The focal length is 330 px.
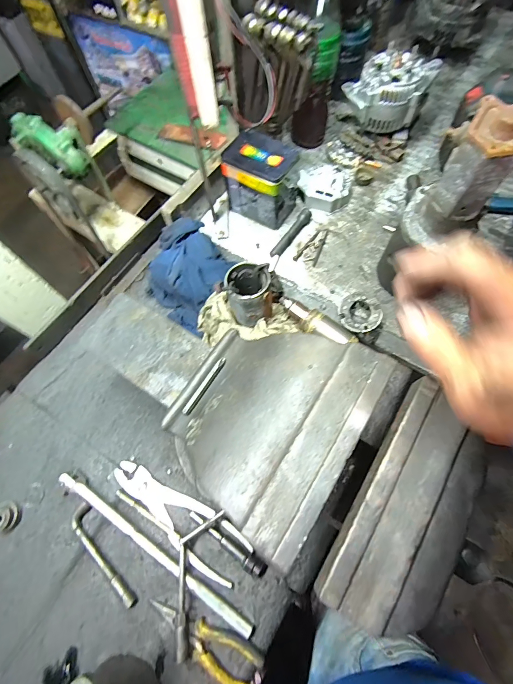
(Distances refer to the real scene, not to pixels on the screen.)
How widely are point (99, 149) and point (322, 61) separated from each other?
0.69 meters

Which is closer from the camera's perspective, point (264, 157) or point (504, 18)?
point (264, 157)

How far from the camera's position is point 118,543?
1.620ft

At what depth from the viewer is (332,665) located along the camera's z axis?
19.19 inches

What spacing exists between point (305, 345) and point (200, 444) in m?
0.14

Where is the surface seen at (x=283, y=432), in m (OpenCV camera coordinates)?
(0.025, 0.082, 0.293)

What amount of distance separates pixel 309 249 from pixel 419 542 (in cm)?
51.9

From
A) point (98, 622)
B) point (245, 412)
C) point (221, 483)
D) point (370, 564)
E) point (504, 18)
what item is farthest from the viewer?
point (504, 18)

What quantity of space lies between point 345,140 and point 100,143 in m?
0.71

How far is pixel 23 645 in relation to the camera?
17.74 inches

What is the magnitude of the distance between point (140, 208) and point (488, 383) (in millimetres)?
1235

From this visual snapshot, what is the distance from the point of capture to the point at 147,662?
1.430ft

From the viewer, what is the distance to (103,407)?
23.01 inches

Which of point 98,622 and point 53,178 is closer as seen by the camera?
point 98,622

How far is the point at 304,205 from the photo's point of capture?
2.260 feet

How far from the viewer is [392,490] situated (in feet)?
0.85

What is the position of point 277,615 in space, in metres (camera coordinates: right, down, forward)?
(0.028, 0.379, 0.451)

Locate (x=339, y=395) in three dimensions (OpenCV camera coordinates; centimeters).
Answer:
(7.5, 4.9, 29.5)

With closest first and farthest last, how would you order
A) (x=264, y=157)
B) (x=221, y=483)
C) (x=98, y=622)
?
(x=221, y=483), (x=98, y=622), (x=264, y=157)

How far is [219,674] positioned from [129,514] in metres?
0.23

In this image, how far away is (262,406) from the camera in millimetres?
313

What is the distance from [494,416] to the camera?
0.646 feet
